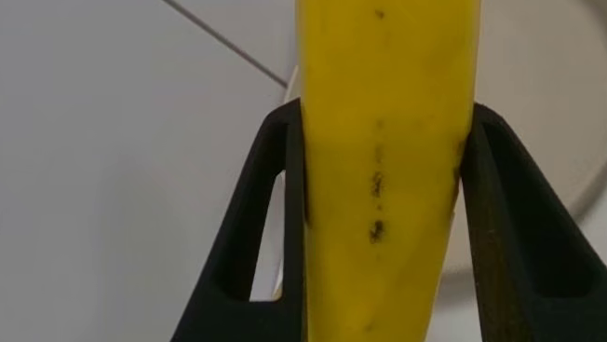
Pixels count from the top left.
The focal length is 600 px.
1. Estimate how far from the lens the spot at column 11, row 189 is. Answer in inches.
About 12.5 inches.
2. Depth to the spot at column 556, row 20, please. Answer in inches.
About 12.1 inches.
3. Give the 3D distance separating the spot at column 149, row 233 and the spot at column 195, row 194. Answer in inches.
About 1.4 inches.
4. What's the z-distance of the spot at column 592, row 32 from the camera, in inches?
About 11.5 inches.
5. Which is closer to the camera if you compare the spot at column 195, row 194 and the spot at column 509, row 27?
The spot at column 509, row 27.
